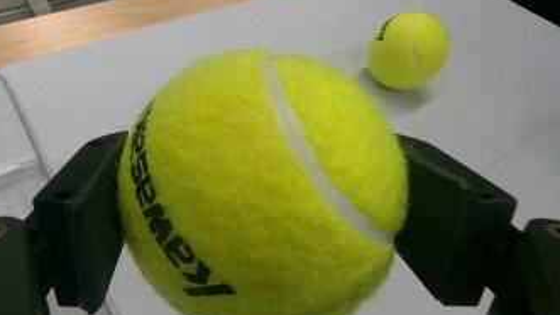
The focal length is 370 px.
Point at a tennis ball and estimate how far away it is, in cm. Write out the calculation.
Position in the image: (408, 51)
Edge pixels: (383, 26), (433, 75)
Span in the image = sqrt((433 - 383)**2 + (75 - 26)**2) = 70 px
Real span ~ 6.1 cm
Depth = focal length * real span / span in the image = 370 * 6.1 / 70 = 32.2 cm
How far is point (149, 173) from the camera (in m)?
0.080
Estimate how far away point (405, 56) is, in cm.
31.3
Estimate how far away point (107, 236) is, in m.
0.088
